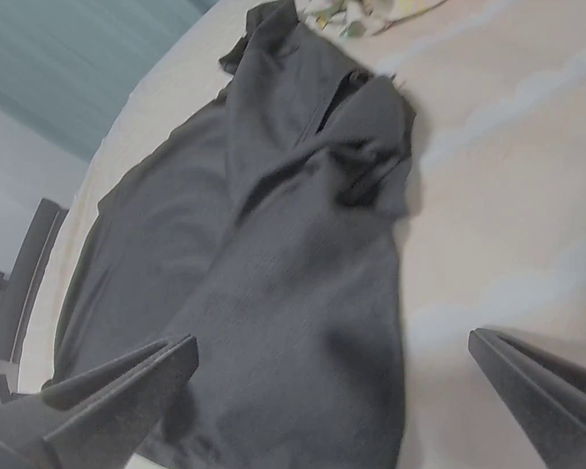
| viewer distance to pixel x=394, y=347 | 0.11 meters |
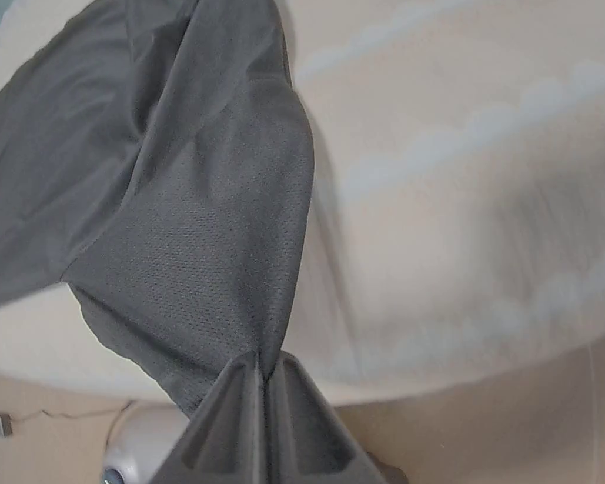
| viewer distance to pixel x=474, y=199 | 0.12 meters |
